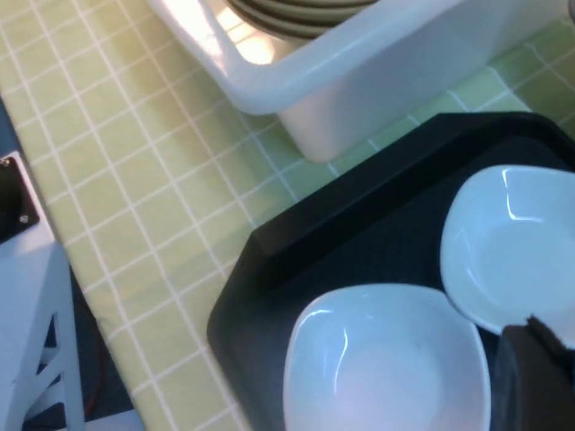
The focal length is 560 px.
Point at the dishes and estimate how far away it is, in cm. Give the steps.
Pixel: (384, 358)
Edges: (286, 357), (485, 357)
Size in the image = 485 - 286 = 199 px
Real size ≈ 12.7 cm
Distance = focal length * real size / size in the image = 560 * 12.7 / 199 = 35.7 cm
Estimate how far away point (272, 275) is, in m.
0.40
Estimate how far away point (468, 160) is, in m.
0.43
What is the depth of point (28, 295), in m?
0.47
